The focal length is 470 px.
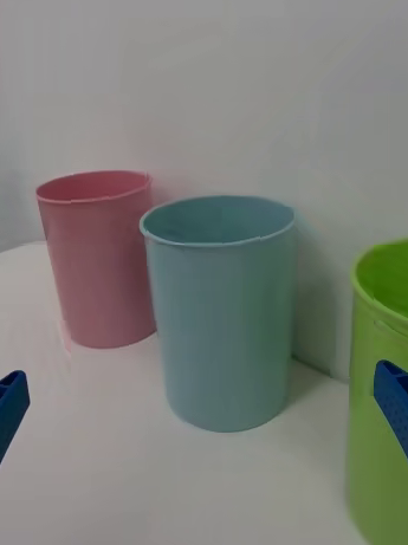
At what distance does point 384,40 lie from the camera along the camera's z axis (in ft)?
1.325

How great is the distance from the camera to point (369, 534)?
39.0 centimetres

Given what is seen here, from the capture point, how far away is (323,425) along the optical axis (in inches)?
20.31

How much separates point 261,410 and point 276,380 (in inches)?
1.44

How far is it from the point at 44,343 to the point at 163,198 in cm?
27.9

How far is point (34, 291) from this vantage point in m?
0.846

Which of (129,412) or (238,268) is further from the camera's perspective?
(129,412)

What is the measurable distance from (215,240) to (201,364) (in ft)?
0.539

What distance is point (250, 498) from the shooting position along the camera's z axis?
1.433 ft

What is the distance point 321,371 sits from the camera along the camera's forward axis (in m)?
0.599

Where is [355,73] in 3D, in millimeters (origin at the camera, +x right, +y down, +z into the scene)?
(144, -189, 433)

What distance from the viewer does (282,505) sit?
1.407 feet

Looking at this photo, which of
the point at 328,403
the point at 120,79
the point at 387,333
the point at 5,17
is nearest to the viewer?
the point at 387,333

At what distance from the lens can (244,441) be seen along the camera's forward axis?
0.500 meters

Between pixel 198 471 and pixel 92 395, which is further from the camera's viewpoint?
pixel 92 395

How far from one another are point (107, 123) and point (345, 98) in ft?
1.373

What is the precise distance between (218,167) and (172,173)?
94 millimetres

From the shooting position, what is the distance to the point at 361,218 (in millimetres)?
486

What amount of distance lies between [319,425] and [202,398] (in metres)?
0.132

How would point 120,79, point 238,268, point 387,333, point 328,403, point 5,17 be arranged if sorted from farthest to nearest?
point 5,17 → point 120,79 → point 328,403 → point 238,268 → point 387,333

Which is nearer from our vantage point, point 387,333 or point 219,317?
point 387,333

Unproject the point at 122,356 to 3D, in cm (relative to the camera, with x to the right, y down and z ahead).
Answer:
(-11.3, 11.6, 65.0)

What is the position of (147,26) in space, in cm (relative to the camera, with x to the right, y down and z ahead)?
(-7.6, -32.8, 60.0)
